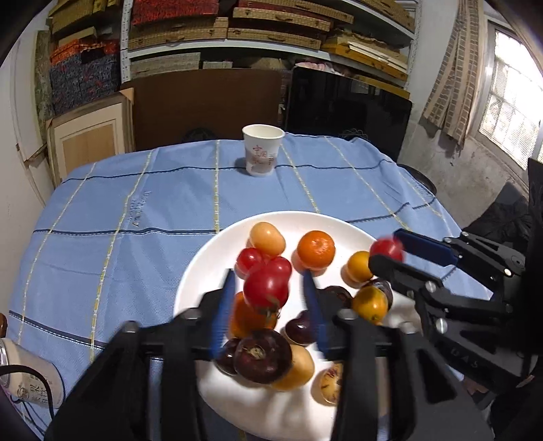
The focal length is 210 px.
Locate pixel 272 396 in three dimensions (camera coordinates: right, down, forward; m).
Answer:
(0.003, 0.149, 0.134)

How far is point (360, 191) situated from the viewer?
39.2 centimetres

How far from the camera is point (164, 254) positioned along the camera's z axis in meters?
0.23

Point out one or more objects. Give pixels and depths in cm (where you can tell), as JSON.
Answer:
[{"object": "white paper cup", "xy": [261, 149], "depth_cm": 33.7}, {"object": "orange mandarin", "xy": [315, 249], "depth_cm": 21.8}, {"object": "can", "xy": [27, 376]}, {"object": "red tomato", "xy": [266, 288], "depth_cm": 10.3}, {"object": "white plate", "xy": [210, 258], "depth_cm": 20.8}]

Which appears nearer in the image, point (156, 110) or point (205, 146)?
point (205, 146)

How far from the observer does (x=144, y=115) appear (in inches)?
34.11

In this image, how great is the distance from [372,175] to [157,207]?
459 millimetres

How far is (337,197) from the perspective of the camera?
1.196 ft

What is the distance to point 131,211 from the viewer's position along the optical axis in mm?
279

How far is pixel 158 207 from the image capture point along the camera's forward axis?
29.4 cm

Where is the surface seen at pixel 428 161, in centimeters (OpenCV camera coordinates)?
(121.9, -47.4, 119.8)

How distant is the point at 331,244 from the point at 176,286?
0.587ft

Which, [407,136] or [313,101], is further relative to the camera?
[407,136]

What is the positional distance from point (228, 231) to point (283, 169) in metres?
0.23

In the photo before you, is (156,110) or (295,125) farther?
(295,125)

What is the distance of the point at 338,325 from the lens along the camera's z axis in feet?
0.24

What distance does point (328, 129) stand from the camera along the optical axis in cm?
114.8

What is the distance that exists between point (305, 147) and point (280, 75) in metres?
0.78
